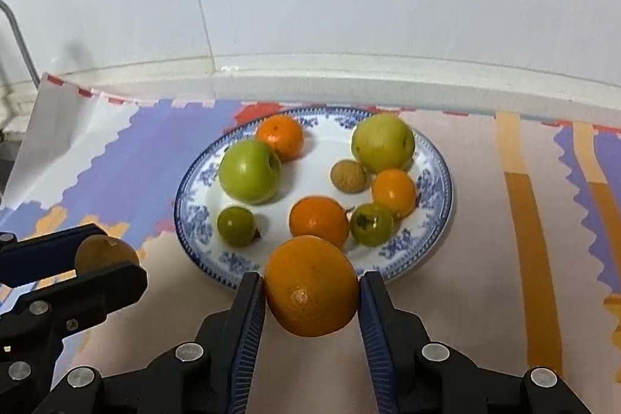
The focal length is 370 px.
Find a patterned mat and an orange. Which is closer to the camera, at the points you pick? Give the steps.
Patterned mat: at (515, 310), depth: about 19.3 cm
Orange: at (312, 285), depth: about 10.6 cm
Depths: 10.6 < 19.3
Answer: orange
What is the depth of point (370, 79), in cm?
34.8
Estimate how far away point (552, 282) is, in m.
0.202
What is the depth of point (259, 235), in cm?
25.9
